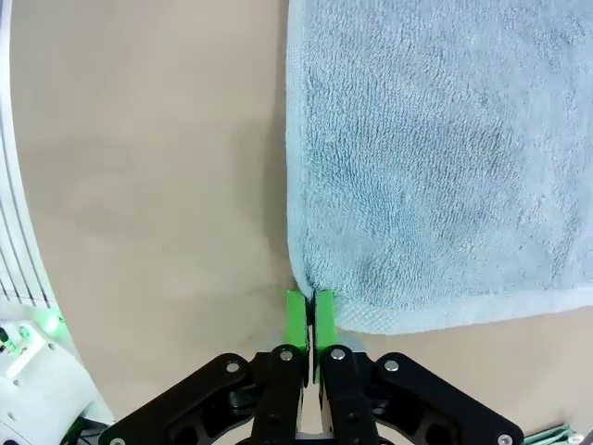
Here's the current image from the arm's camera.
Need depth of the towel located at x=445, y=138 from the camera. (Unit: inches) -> 5 in from the camera.
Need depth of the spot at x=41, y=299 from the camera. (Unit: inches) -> 13 in from the camera.
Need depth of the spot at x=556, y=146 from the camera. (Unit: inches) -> 5 in from the camera.
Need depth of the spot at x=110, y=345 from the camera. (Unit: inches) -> 7 in from the camera.
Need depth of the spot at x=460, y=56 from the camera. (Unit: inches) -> 5 in from the camera.
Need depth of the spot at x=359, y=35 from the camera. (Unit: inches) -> 4 in from the camera.
